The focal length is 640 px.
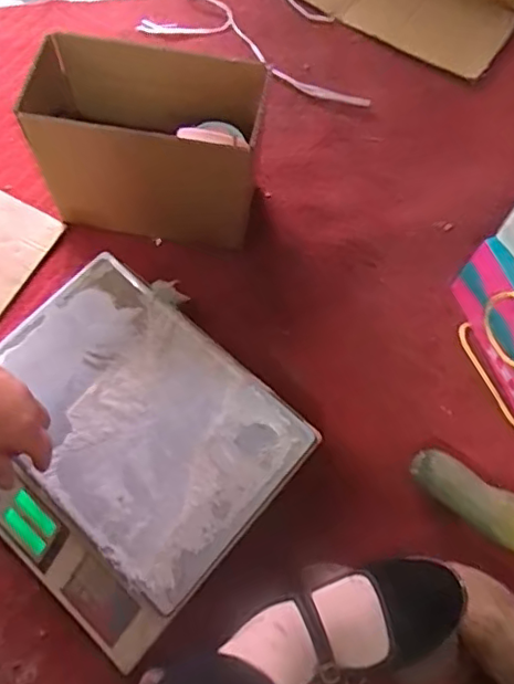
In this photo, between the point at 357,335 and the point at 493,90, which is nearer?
the point at 357,335

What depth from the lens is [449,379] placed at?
83.8cm

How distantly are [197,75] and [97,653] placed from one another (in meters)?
0.660

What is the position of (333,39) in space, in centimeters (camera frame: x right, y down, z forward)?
(13.2, -52.3, 105.2)

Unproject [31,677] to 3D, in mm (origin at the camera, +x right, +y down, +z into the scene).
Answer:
(-237, 348, 711)

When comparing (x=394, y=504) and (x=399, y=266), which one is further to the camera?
(x=399, y=266)

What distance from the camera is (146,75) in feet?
2.455

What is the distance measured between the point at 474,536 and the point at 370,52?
76.9cm

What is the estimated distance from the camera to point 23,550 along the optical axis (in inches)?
28.75

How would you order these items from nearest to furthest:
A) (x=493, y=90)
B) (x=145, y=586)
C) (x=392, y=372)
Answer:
(x=145, y=586) < (x=392, y=372) < (x=493, y=90)

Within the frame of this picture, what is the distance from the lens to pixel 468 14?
102.8 cm

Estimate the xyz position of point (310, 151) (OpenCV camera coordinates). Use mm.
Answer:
(82, -295, 961)

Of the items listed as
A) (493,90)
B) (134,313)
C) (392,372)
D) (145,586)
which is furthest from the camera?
(493,90)

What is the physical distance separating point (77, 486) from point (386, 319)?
44.5cm

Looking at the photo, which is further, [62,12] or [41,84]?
[62,12]

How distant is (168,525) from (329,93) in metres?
0.720

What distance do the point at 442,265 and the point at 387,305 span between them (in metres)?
0.103

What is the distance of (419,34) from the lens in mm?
1049

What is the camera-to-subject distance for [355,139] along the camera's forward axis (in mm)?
990

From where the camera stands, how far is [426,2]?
1.040 m

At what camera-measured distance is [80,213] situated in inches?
34.26

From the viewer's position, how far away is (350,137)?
98.9 centimetres

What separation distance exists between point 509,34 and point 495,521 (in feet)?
2.624
